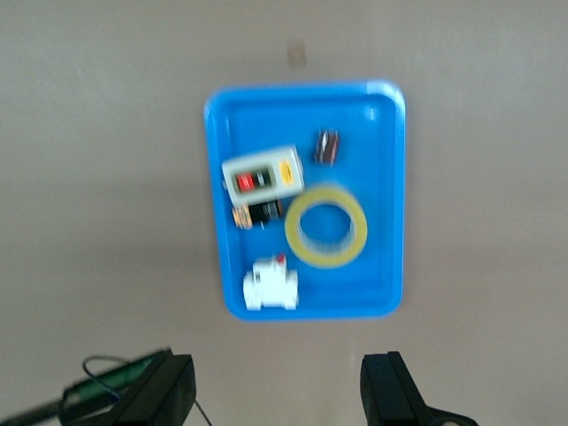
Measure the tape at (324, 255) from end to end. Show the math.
Real span ≈ 11.1 cm
Edge pixels: (284, 226), (367, 226)
Span in the image = 367 − 284 = 83 px
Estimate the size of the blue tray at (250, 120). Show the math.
Real span ≈ 33.2 cm
Edge pixels: (303, 84), (313, 318)
Span in the image = √((313 − 303)² + (318 − 84)²) = 234 px
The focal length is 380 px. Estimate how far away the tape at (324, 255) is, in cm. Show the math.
Depth = focal length × real span / span in the image = 380 × 11.1 / 83 = 50.8 cm
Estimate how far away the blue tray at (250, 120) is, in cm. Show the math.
Depth = focal length × real span / span in the image = 380 × 33.2 / 234 = 53.9 cm
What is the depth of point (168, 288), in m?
0.60
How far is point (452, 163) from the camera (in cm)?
53.7
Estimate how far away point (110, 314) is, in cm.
61.4
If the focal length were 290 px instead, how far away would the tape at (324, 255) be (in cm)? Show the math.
Depth = focal length × real span / span in the image = 290 × 11.1 / 83 = 38.8 cm
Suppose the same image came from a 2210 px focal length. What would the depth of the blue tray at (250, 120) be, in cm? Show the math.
Depth = focal length × real span / span in the image = 2210 × 33.2 / 234 = 313.6 cm
